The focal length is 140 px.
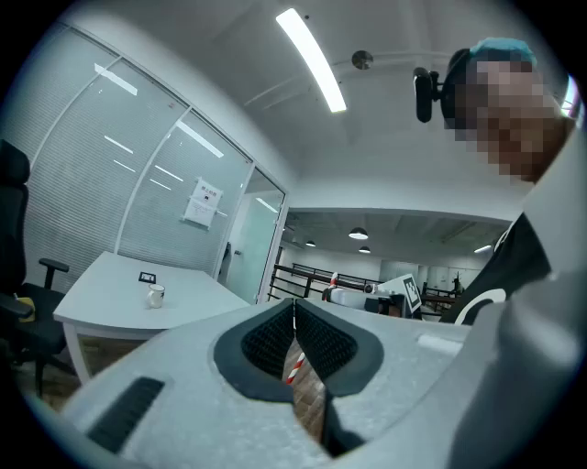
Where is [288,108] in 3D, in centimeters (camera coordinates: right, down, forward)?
(-8.4, -215.2, 191.7)

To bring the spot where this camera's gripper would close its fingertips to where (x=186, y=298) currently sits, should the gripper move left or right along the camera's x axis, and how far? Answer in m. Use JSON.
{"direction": "left", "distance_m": 0.650}

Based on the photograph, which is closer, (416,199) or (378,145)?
(416,199)

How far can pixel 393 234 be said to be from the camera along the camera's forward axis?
17.803 ft

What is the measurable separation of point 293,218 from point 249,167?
145.79 inches

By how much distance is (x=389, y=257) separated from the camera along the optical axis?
17.886ft

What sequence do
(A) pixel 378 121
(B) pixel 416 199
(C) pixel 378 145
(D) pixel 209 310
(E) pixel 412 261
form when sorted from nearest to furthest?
(D) pixel 209 310 → (B) pixel 416 199 → (A) pixel 378 121 → (C) pixel 378 145 → (E) pixel 412 261

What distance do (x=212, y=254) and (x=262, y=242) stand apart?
1.069m

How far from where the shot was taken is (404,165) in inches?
69.88

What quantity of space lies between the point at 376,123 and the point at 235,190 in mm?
2607

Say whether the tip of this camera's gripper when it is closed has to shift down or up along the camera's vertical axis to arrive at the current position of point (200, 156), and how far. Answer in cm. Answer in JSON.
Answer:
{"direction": "up", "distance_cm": 90.9}

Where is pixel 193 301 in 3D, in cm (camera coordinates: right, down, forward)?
(-58.9, 41.1, 65.7)

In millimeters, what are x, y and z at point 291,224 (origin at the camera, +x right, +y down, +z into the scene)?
(-88, -312, 5714)

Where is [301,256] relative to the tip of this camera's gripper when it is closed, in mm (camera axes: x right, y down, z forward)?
(380, 1148, 6525)

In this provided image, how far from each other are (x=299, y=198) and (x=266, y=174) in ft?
2.714

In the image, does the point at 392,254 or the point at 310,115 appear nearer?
the point at 310,115

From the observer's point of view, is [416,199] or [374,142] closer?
[416,199]

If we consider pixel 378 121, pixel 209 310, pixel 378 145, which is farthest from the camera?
pixel 378 145

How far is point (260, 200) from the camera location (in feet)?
7.773

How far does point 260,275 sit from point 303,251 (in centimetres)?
447.6

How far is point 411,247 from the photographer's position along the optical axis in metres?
5.001

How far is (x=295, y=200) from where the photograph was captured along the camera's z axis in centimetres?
271.2

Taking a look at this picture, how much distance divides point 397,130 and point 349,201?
1666 millimetres

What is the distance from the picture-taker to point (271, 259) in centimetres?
244.1

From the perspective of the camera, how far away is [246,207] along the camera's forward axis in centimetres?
220.5

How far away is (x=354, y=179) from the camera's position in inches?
86.55

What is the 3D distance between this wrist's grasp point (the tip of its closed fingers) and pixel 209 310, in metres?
0.817
